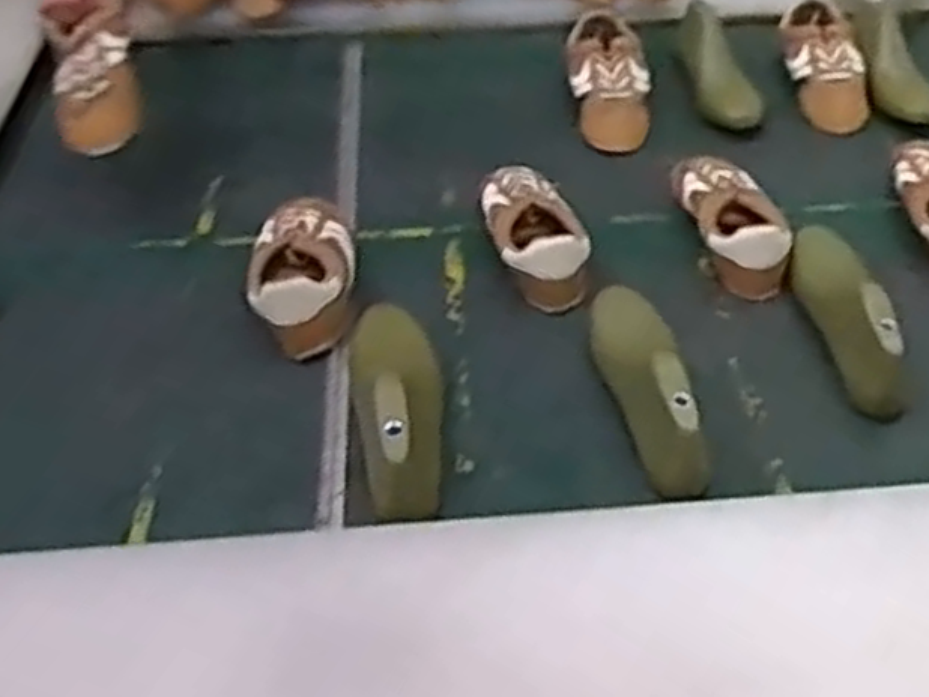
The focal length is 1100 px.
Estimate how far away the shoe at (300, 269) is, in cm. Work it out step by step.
Opposite edges: (308, 197), (294, 360)
Real span across the view ≈ 15.8 cm
Apparent span = sqrt((308 - 294)^2 + (360 - 197)^2) = 164 px
Distance from the camera = focal length * real span / apparent span = 1100 * 15.8 / 164 = 106.0 cm
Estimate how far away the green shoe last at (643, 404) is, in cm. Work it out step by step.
Opposite edges: (603, 288), (701, 496)
Real span across the view ≈ 19.9 cm
Apparent span = sqrt((701 - 603)^2 + (496 - 288)^2) = 230 px
Distance from the camera = focal length * real span / apparent span = 1100 * 19.9 / 230 = 95.2 cm
